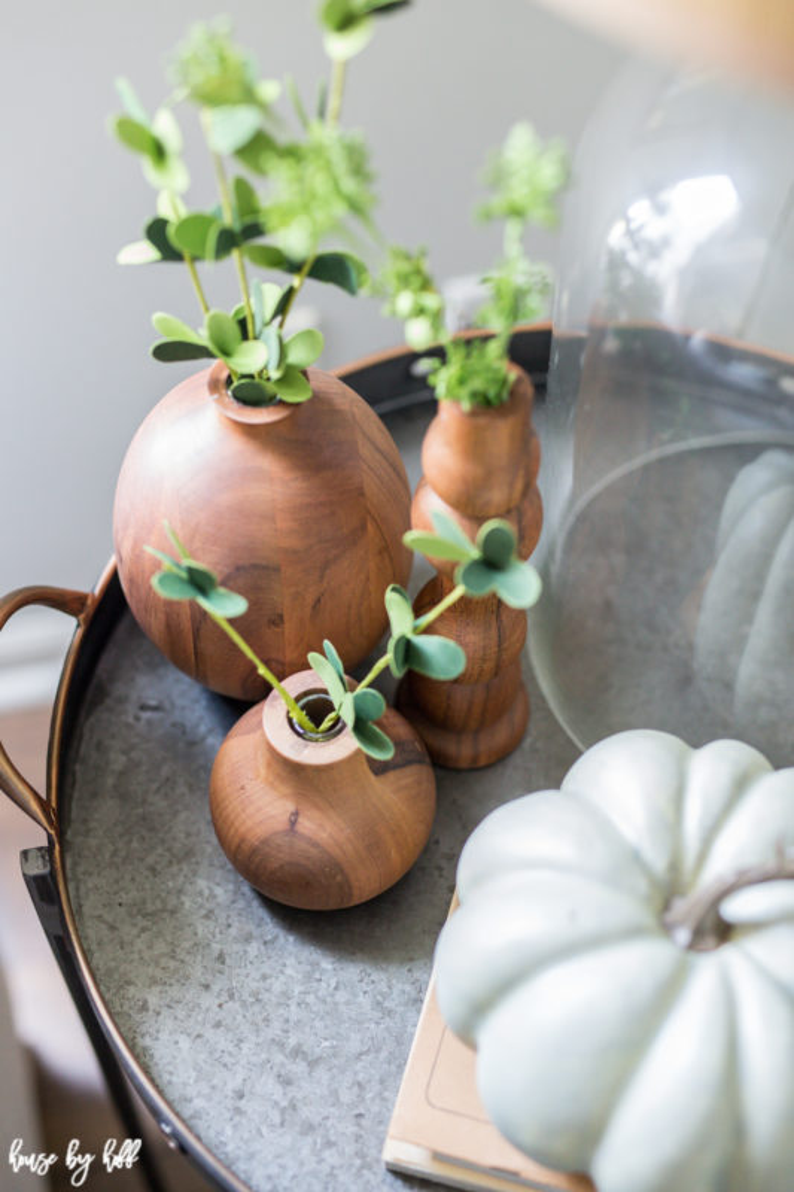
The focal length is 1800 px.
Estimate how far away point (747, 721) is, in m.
1.19
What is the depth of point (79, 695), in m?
1.20
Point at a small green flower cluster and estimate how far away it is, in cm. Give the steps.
Position in the image: (505, 285)
Edges: (437, 395), (541, 142)
Span in the image = sqrt((541 - 437)^2 + (395 - 142)^2) = 274 px
Physical span: about 12.8 cm
Distance = focal length * physical span / span in the image = 1800 * 12.8 / 274 = 84.1 cm
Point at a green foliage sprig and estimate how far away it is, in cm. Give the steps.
Position in the image: (246, 215)
Edges: (240, 400), (326, 0)
Span in the image = sqrt((326 - 240)^2 + (400 - 0)^2) = 409 px
Physical span: about 19.3 cm
Distance = focal length * physical span / span in the image = 1800 * 19.3 / 409 = 84.9 cm
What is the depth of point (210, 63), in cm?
79.2
